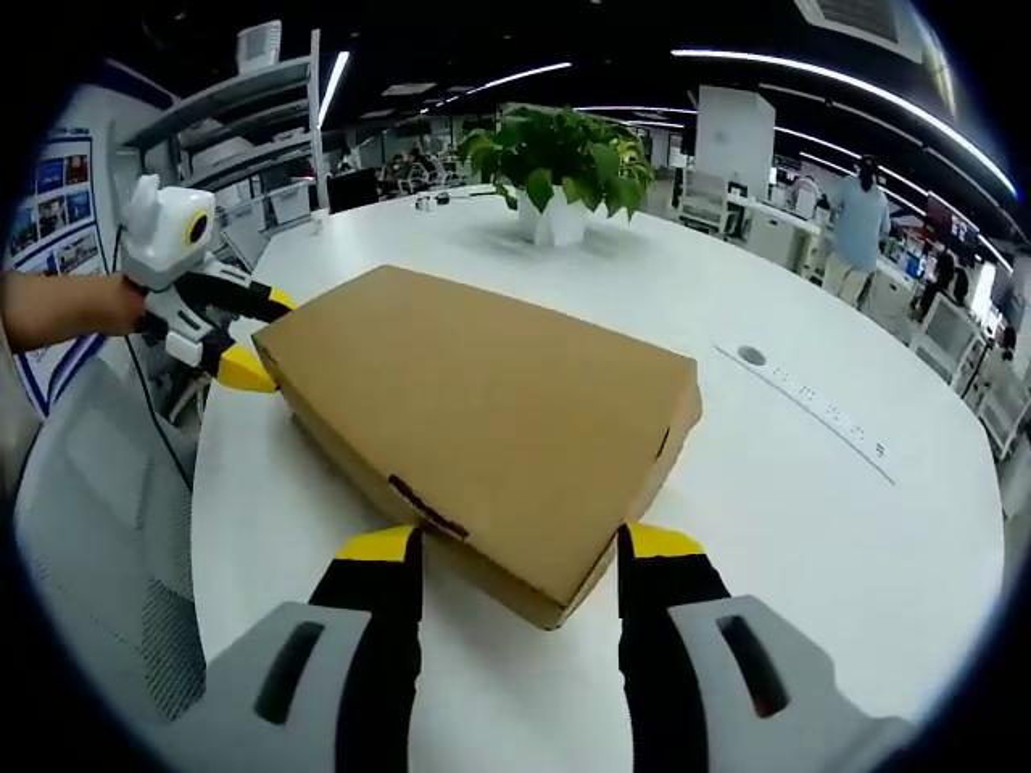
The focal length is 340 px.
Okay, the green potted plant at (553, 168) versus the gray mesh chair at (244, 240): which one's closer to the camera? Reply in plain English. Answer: Should be the green potted plant.
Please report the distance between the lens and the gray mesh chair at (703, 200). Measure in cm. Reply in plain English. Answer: Its depth is about 249.0 centimetres.
